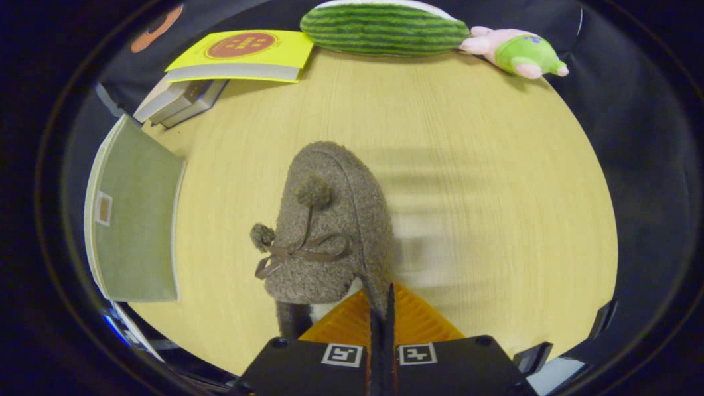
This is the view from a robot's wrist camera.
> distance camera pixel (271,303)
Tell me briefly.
Pixel (271,303) appears at a camera distance of 20.3cm.
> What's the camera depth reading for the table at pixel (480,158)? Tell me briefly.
The table at pixel (480,158) is at a depth of 22.1cm.
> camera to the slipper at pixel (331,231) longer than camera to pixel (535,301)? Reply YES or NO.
NO
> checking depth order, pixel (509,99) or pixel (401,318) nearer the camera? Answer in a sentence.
Between pixel (401,318) and pixel (509,99), the nearer to the camera turns out to be pixel (401,318).
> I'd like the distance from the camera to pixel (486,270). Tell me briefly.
The scene depth at pixel (486,270) is 18.1cm.
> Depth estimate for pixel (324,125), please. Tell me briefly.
From the viewpoint of this photo, pixel (324,125) is 26.9cm away.
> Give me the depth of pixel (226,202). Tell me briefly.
The camera sees pixel (226,202) at a depth of 25.1cm.
